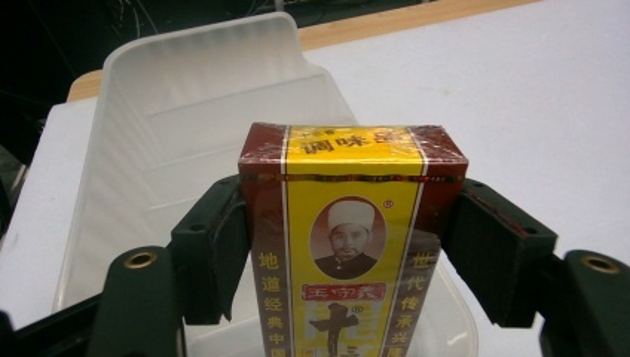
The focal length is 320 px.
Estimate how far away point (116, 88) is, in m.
0.190
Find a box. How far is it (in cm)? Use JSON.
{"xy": [351, 188], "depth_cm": 7.8}
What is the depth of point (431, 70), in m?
0.325
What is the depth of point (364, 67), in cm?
33.4
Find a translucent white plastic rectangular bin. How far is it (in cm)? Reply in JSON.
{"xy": [199, 81], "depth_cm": 23.9}
